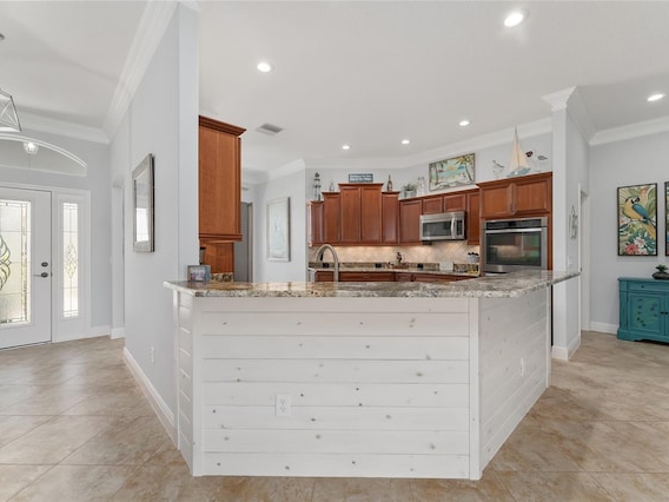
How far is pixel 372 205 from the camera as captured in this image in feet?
19.7

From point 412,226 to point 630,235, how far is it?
298cm

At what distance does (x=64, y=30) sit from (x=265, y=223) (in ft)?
16.2

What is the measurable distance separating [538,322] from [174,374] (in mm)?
2668

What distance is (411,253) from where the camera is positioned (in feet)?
20.4

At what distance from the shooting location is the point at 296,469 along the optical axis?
1772 millimetres

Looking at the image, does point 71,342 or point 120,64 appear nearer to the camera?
point 120,64

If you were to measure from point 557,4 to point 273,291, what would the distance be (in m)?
2.70

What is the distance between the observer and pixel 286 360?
175cm

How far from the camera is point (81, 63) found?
3.03 meters

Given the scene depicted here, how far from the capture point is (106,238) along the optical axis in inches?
193

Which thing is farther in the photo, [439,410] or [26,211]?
[26,211]

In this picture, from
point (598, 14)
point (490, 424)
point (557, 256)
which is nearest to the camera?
point (490, 424)

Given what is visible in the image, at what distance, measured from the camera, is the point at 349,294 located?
150 centimetres

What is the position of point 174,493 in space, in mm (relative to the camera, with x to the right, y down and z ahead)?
(-789, 1201, 1700)

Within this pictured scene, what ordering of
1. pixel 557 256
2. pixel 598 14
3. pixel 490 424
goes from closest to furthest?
1. pixel 490 424
2. pixel 598 14
3. pixel 557 256

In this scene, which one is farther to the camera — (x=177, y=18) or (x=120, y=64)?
(x=120, y=64)

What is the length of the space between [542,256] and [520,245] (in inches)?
11.4

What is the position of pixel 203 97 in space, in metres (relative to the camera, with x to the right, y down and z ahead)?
(-1.41, -1.65, 3.67)

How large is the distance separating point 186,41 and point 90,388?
9.70ft

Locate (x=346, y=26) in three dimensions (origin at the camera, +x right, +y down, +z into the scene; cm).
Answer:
(10, -167, 252)

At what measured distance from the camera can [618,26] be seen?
8.14 feet

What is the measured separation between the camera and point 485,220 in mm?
4515
